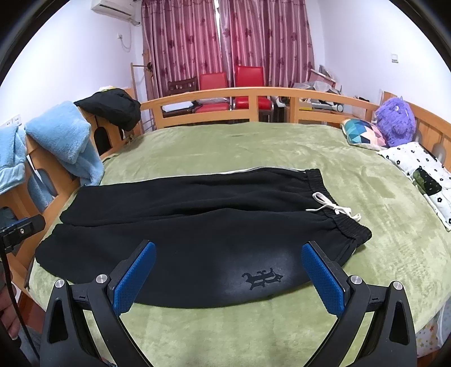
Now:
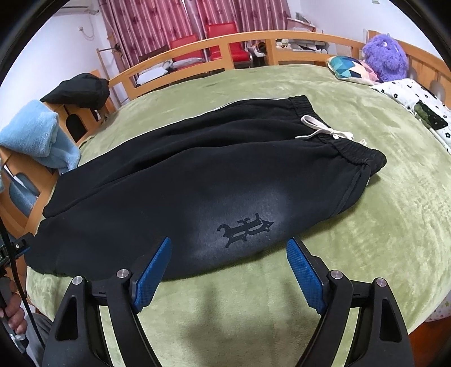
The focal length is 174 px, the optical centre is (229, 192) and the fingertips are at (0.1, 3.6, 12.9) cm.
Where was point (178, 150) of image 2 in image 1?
[213, 207]
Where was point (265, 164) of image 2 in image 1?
[280, 231]
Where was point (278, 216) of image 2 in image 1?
[286, 271]
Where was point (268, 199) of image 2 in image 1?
[279, 258]
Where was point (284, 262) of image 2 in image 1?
[286, 302]
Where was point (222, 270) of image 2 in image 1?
[243, 305]
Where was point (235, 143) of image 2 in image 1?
[259, 210]
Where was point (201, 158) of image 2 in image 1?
[232, 218]
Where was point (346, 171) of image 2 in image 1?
[339, 243]
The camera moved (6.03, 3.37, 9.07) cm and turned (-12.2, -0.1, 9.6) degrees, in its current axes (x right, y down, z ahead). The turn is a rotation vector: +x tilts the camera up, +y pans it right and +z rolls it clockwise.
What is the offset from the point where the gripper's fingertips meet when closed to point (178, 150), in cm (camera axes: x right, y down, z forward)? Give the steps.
In image 1: (213, 207)
Lens distortion: too large to triangulate
Depth ≈ 31.3 cm
Right of the camera ≈ -9.8 cm
Down from the camera ≈ -7.9 cm
Offset = (right, down, depth) − fingertips = (-9.8, -7.9, 31.3) − (0.1, 3.6, 12.9) = (-9.9, -11.5, 18.4) cm
Between the fingers? no
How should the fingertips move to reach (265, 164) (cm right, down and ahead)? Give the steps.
In image 1: (280, 231)
Lens distortion: too large to triangulate
Depth ≈ 27.3 cm
Right of the camera = (x − centre x) × depth / focal length = (265 − 229) × 27.3 / 174 = 5.6 cm
Down from the camera = (y − centre y) × depth / focal length = (164 − 192) × 27.3 / 174 = -4.4 cm
Offset = (right, down, depth) − fingertips = (5.6, -4.4, 27.3) − (0.1, 3.6, 12.9) = (5.5, -8.0, 14.4) cm
Between the fingers? no
